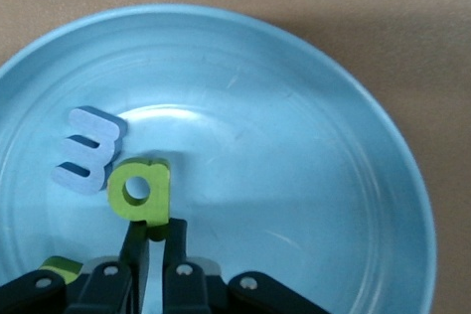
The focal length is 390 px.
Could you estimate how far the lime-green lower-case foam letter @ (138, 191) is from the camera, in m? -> approximately 0.167 metres
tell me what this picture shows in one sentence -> a black gripper is at a green letter on a light blue plate, with a blue letter lying nearby.
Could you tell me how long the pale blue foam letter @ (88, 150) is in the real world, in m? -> approximately 0.038 metres
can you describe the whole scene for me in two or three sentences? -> a large light blue plate sits on a plain brown surface. there's a blue letter shape and a green letter on its left side, and another green piece is partly hidden near the bottom. black gripper fingers reach in from the bottom edge, right at the green letter.
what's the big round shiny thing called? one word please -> plate
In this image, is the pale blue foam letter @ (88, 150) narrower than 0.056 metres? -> yes
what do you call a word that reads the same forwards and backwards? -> a palindrome
